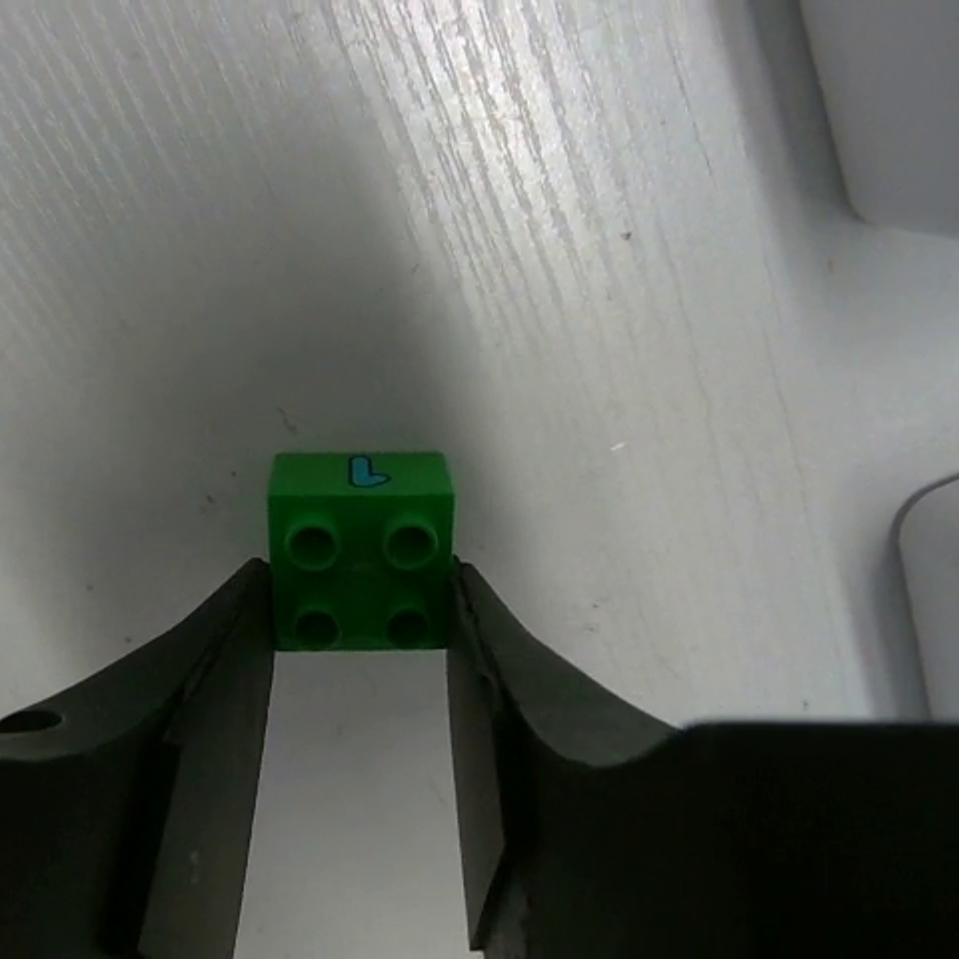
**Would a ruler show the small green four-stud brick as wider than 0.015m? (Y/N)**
Y

